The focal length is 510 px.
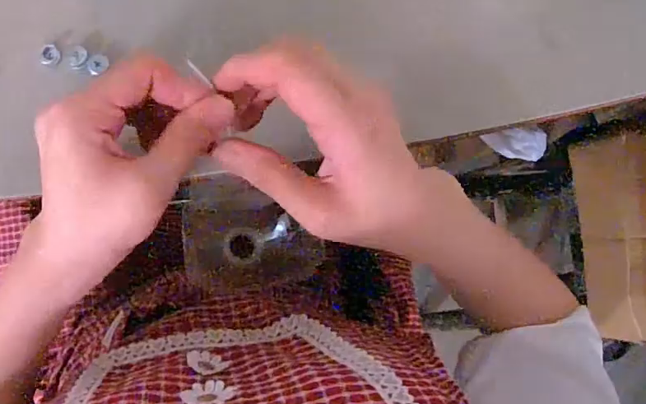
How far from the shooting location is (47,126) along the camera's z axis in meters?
0.213

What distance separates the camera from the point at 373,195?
26.4 cm

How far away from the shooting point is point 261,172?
0.259 meters

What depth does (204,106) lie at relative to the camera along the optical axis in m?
0.248

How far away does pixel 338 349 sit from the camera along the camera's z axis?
0.298m

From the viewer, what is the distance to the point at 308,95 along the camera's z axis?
0.235 metres
